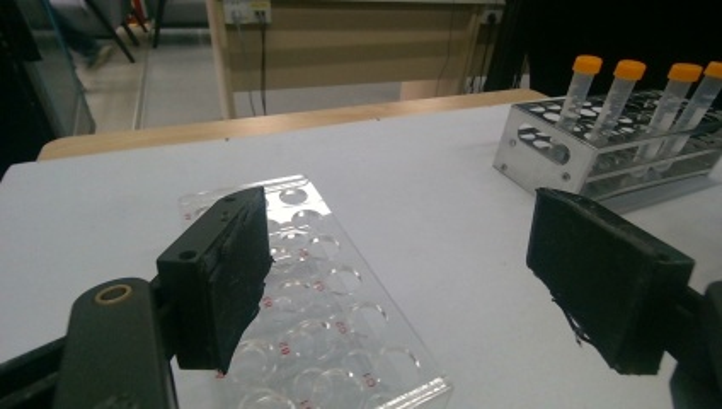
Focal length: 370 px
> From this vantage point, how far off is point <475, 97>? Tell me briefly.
67.0 centimetres from the camera.
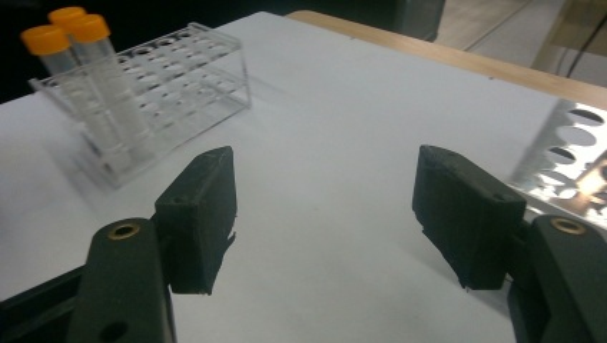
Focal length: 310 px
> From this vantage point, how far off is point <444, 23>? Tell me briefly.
230.9 centimetres from the camera.
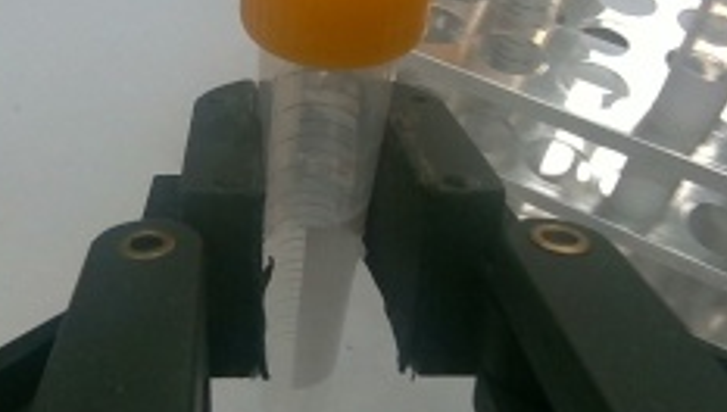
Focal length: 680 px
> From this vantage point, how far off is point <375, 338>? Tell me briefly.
21.2 centimetres from the camera.
